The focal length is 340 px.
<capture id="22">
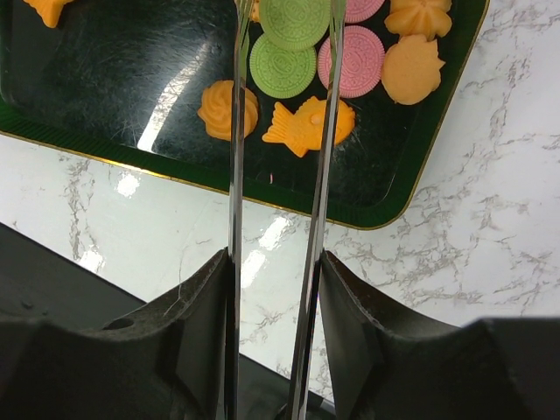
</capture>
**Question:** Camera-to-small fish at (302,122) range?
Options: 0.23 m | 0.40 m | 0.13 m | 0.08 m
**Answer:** 0.23 m

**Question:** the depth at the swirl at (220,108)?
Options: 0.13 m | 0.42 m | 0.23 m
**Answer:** 0.23 m

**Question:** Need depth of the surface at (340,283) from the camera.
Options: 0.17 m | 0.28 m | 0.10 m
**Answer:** 0.10 m

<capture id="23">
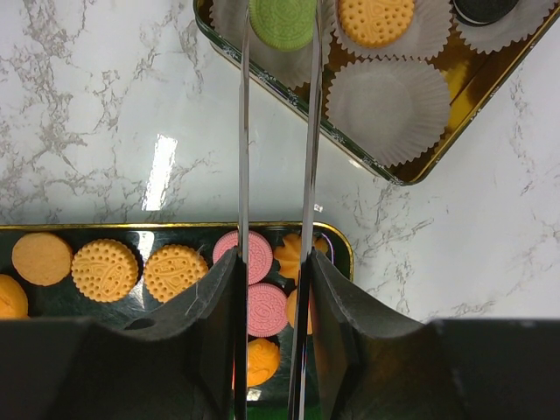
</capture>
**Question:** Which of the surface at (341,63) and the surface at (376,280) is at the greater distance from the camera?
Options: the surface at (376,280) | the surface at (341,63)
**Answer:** the surface at (376,280)

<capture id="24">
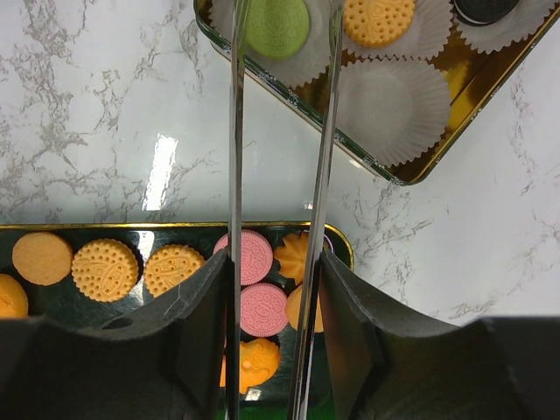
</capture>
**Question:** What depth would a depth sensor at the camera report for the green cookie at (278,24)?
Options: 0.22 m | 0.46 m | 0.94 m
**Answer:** 0.22 m

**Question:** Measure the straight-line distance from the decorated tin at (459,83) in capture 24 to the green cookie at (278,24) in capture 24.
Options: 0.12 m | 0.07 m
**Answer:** 0.12 m

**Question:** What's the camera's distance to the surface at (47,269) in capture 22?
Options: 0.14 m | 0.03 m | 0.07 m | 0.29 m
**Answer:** 0.29 m

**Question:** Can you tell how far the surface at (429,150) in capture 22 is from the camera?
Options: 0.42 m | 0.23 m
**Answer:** 0.23 m

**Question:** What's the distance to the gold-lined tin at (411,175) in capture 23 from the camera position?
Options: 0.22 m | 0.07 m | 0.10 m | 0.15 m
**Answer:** 0.22 m

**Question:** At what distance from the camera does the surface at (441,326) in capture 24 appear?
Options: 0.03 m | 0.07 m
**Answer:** 0.07 m

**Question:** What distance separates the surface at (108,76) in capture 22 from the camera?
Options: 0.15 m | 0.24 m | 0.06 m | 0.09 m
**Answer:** 0.24 m

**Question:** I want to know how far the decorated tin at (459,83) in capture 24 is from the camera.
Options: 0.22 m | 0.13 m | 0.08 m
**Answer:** 0.22 m

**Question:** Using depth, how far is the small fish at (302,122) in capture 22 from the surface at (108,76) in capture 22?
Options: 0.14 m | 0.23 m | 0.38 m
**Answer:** 0.14 m

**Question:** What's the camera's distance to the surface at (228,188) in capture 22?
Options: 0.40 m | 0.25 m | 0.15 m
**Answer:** 0.25 m

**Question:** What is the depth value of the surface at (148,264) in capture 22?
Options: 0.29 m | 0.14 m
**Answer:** 0.29 m

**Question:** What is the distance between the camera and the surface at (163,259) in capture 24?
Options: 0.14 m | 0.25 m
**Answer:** 0.25 m

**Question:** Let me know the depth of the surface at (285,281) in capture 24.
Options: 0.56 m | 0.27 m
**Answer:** 0.27 m

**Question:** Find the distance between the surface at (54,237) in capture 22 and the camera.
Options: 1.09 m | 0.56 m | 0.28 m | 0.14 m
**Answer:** 0.28 m

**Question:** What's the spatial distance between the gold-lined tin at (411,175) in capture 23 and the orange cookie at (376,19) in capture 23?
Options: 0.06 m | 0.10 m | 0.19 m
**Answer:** 0.10 m

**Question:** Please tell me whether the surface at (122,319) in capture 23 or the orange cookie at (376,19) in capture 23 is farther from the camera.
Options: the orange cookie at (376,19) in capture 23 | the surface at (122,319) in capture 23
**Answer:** the surface at (122,319) in capture 23

